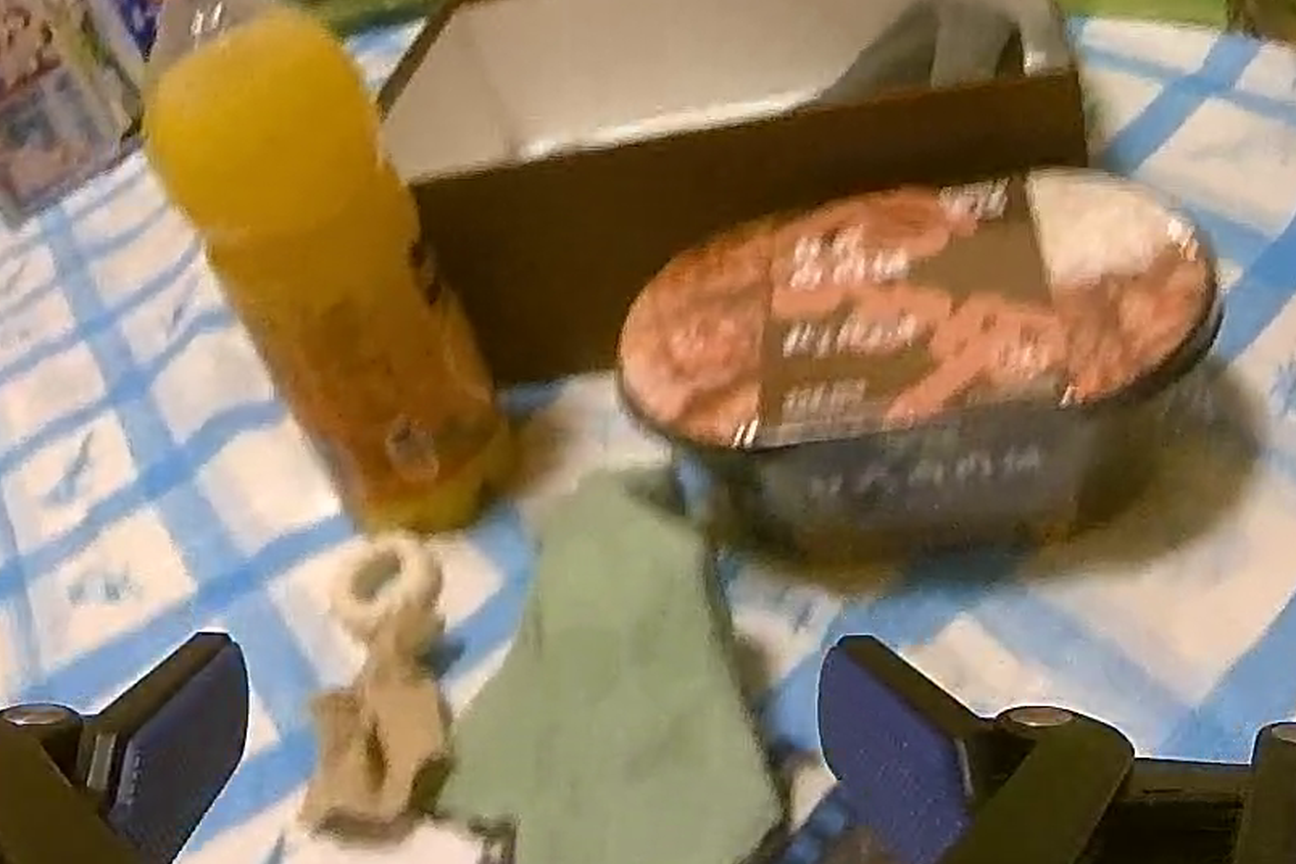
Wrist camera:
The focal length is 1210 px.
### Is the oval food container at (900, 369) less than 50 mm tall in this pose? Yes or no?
No

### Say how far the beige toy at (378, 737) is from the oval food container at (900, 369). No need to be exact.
218 mm

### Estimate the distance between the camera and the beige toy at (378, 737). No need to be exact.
410 mm

